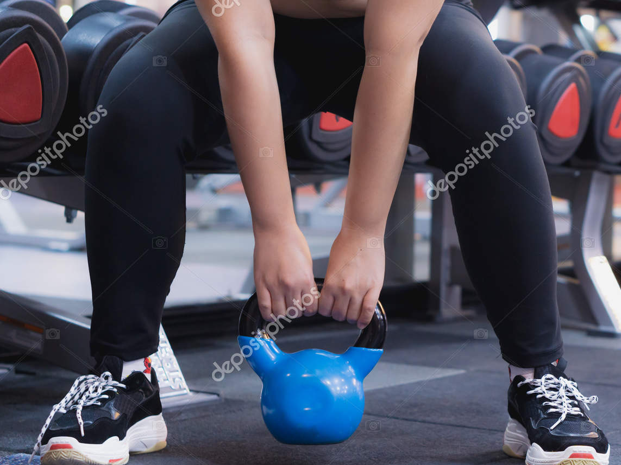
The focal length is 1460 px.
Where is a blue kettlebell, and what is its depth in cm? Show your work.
Position in the image: (309, 381)
Edges: (238, 344), (363, 405)
Apparent size = √((363 − 238)² + (405 − 344)²) = 139 px
Physical size ≈ 17.7 cm
Distance from the camera = focal length × physical size / apparent size = 1460 × 17.7 / 139 = 185.9 cm
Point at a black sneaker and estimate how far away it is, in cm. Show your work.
Position in the image: (104, 420)
Edges: (31, 456), (158, 390)
Apparent size = √((158 − 31)² + (456 − 390)²) = 143 px
Physical size ≈ 18.4 cm
Distance from the camera = focal length × physical size / apparent size = 1460 × 18.4 / 143 = 187.9 cm
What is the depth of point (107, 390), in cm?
189.0
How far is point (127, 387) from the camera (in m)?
1.915
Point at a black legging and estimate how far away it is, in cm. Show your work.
Position in the image: (308, 84)
Edges: (89, 157), (544, 171)
Apparent size = √((544 − 89)² + (171 − 157)²) = 455 px
Physical size ≈ 59.0 cm
Distance from the camera = focal length × physical size / apparent size = 1460 × 59.0 / 455 = 189.3 cm
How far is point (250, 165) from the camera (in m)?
1.793
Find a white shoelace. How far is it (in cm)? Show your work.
Position in the image: (80, 400)
Edges: (28, 459), (111, 374)
Apparent size = √((111 − 28)² + (459 − 374)²) = 119 px
Physical size ≈ 15.3 cm
Distance from the camera = focal length × physical size / apparent size = 1460 × 15.3 / 119 = 187.7 cm
